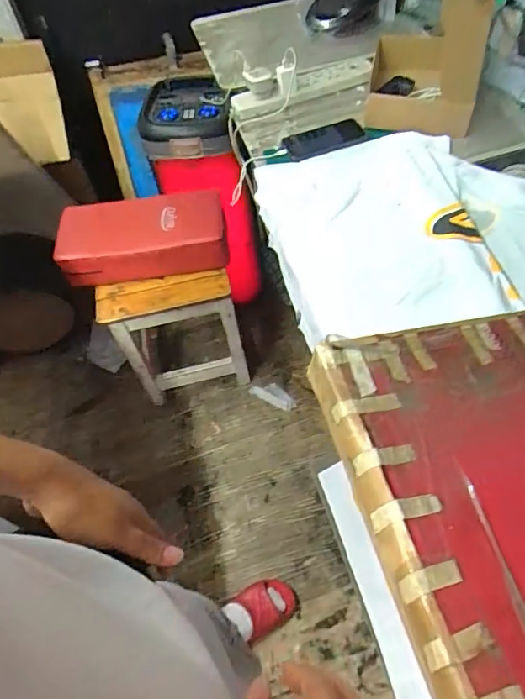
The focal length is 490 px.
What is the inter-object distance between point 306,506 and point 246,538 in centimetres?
18.0

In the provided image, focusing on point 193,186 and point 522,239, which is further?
point 193,186

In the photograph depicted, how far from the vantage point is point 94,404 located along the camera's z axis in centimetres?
158.8

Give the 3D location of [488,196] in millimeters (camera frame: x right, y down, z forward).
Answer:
(400, -272, 825)

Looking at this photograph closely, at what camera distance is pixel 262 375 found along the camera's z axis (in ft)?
5.269

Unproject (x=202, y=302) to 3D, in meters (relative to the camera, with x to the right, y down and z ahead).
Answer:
(-0.147, -0.119, 1.208)

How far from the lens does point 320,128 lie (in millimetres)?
981

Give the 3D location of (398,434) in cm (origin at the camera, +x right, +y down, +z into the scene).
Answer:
(9.0, 5.6, 32.1)

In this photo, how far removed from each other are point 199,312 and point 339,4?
855 mm

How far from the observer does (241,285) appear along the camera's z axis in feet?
5.366

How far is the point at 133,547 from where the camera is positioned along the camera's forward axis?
1.371ft

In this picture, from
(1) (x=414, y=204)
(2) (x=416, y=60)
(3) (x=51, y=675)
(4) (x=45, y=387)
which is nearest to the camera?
(3) (x=51, y=675)

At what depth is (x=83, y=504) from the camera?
408mm

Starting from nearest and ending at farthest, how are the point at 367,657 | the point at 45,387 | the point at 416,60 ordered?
the point at 416,60, the point at 367,657, the point at 45,387

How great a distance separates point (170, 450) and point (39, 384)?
1.741 ft

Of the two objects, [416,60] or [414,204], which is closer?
[414,204]

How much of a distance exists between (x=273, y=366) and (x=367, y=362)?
1.281 metres

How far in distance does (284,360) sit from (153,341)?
0.449 meters

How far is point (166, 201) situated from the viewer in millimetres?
1238

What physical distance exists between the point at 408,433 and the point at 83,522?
0.265 meters

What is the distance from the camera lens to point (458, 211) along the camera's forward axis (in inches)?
30.93

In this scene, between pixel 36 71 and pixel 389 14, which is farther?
pixel 36 71

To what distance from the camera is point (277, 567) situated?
4.200 feet
